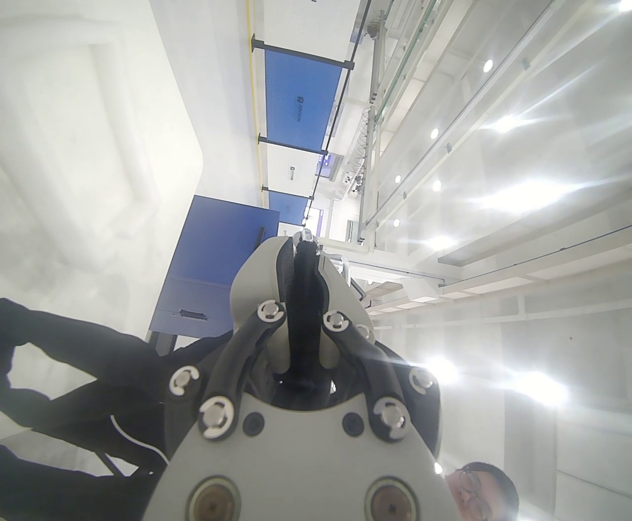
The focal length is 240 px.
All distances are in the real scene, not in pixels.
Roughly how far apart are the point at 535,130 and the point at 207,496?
5.020 metres

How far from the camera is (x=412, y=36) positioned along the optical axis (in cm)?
434.3

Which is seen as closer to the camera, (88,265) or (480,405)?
(88,265)

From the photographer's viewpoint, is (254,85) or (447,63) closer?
(254,85)

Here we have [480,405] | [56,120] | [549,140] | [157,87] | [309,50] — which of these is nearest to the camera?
[56,120]

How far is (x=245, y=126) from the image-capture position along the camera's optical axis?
2911mm

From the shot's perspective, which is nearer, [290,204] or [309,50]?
[309,50]

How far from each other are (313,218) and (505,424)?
20.096ft

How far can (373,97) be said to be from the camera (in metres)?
5.508

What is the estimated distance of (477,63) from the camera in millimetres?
3797

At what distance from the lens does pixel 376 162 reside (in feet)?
20.315

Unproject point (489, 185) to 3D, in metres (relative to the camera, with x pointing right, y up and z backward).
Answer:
(3.180, 1.301, -3.995)

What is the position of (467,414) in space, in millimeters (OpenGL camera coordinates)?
(3123, -3010, -4391)

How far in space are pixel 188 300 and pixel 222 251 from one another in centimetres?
25.3

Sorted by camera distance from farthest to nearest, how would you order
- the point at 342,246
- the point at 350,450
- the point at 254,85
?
the point at 342,246 > the point at 254,85 > the point at 350,450

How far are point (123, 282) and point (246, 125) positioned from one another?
3115mm

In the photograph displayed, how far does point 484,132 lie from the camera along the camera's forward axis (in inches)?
154.59

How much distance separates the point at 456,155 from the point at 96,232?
567.2 centimetres

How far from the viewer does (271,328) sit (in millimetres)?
89

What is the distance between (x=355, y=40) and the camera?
2.322 m

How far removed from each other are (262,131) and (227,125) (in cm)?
123.5

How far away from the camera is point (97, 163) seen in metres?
0.285

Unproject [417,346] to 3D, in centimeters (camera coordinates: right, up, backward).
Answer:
(282.1, -221.4, -596.7)
